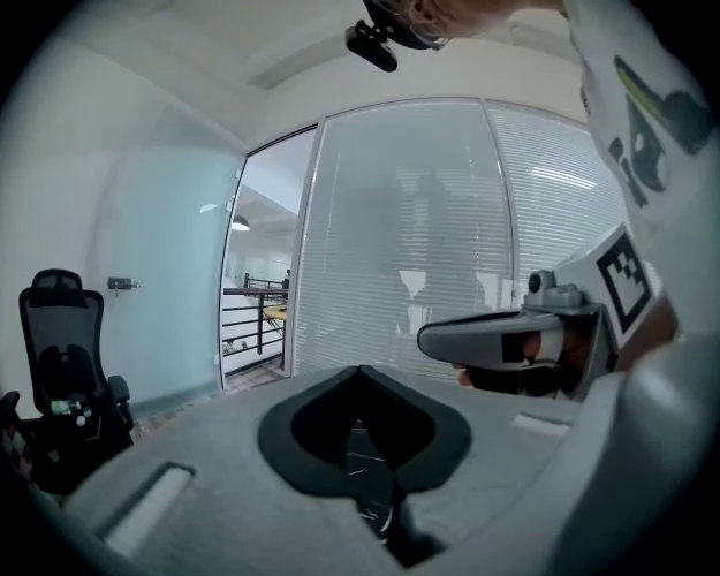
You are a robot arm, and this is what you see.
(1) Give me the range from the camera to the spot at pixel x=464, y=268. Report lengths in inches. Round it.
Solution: 28
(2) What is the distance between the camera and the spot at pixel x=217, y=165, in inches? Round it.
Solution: 44
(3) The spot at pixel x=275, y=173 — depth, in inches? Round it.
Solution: 60
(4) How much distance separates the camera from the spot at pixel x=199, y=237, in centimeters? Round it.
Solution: 111
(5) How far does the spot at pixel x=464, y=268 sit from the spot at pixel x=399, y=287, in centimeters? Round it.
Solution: 31
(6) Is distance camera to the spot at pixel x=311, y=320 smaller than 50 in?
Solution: Yes
